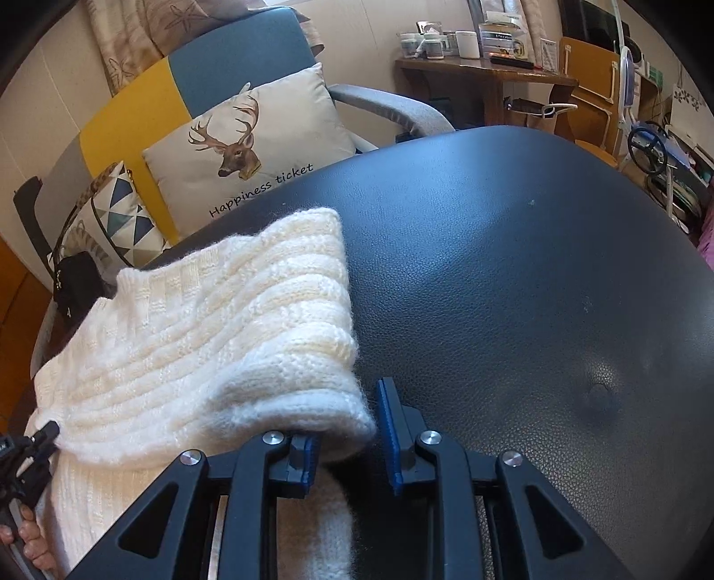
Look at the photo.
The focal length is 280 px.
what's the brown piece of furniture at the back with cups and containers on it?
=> a wooden desk
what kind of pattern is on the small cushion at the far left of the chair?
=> blue, grey and white triangles
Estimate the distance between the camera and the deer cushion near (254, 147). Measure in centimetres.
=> 51.7 cm.
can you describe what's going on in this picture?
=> a black gripper is reaching toward a folded cream knitted item lying on a shiny black padded surface. behind it is a chair with a yellow and blue back and a couple of cushions on it. further back there's a wooden desk with containers on top, and more clutter off to the right.
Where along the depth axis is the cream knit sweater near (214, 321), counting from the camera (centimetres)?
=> 15.6 cm.
